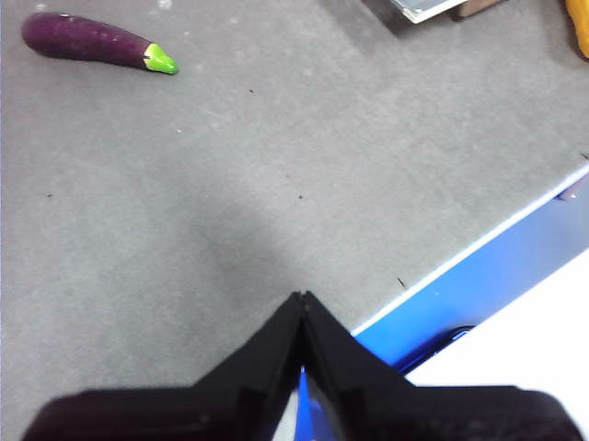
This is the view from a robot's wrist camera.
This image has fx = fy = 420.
Looking at this photo, is the spot at (439, 64) or the spot at (351, 378) farther from where the picture was taken?
the spot at (439, 64)
Looking at this photo, is the spot at (68, 277) or the spot at (88, 49) farther from where the picture was taken?
the spot at (88, 49)
Looking at this photo, is the spot at (366, 238) or the spot at (130, 72) farther from where the picture was taken?
the spot at (130, 72)
What's the distance from my viewpoint to the spot at (288, 209)?
about 37.1 centimetres
